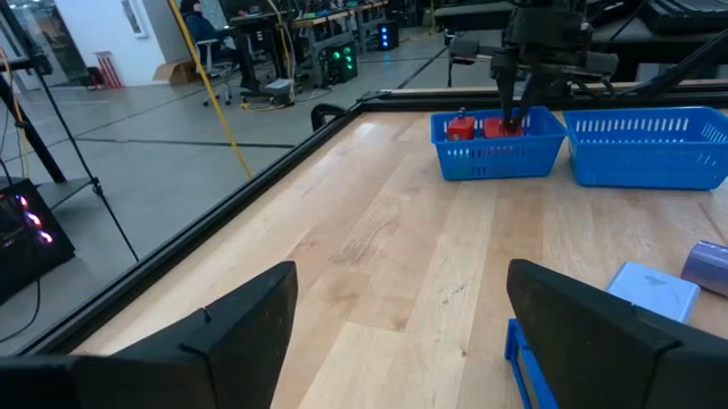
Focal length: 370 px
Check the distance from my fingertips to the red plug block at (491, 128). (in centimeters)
approximately 40.9 centimeters
